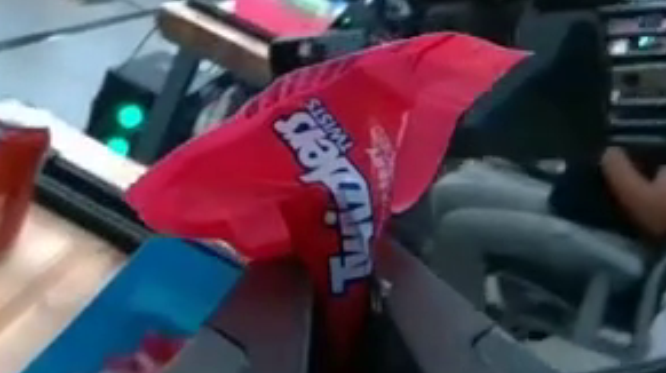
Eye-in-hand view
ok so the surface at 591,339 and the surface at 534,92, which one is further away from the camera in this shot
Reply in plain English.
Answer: The surface at 591,339 is more distant.
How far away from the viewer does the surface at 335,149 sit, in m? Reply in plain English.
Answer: Maybe 0.100 meters.
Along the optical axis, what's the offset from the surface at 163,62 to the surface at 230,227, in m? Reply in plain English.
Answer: Around -2.188 meters, I think.
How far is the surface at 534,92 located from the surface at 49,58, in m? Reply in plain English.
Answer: Roughly 3.540 meters.
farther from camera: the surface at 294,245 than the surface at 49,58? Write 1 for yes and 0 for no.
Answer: 0
